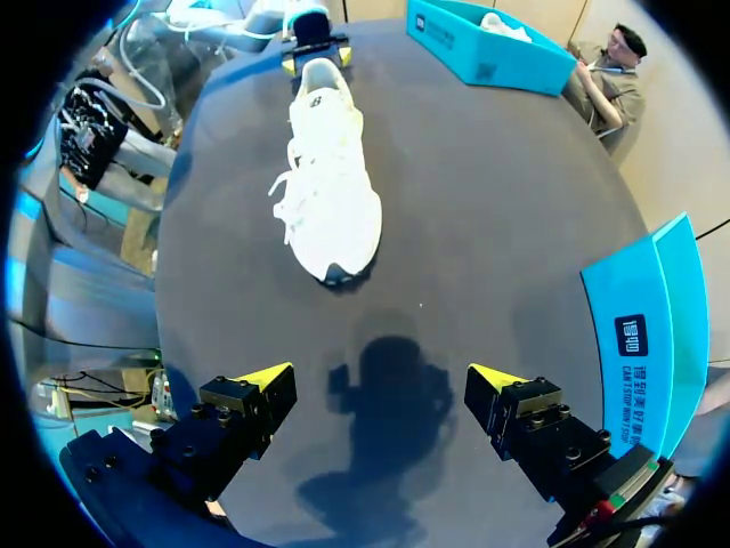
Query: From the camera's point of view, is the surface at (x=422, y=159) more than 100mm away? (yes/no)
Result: Yes
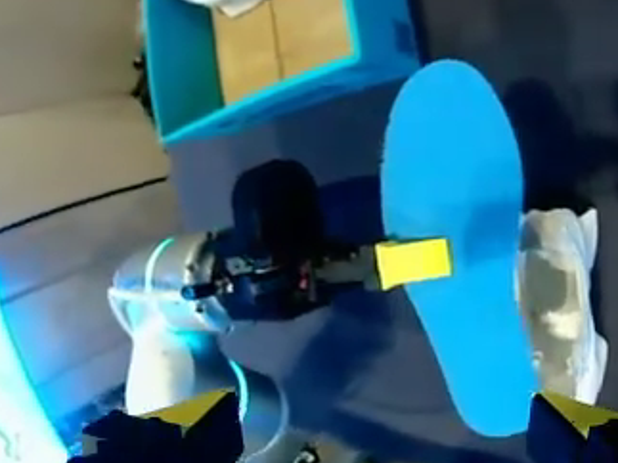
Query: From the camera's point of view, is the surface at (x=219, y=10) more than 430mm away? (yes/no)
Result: Yes
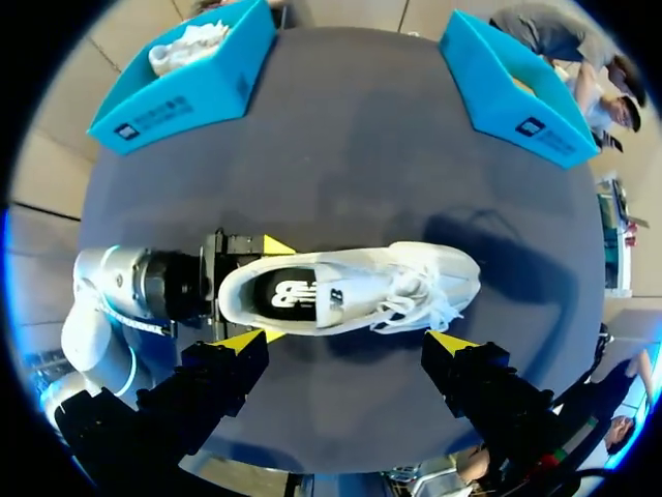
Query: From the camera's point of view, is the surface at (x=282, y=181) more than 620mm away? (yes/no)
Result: No
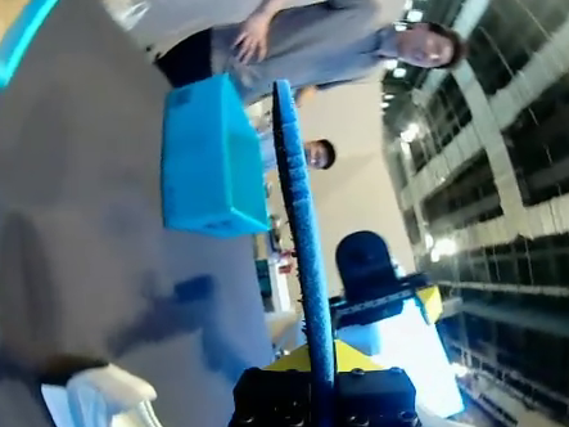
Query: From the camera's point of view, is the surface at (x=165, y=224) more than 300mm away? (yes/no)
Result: Yes
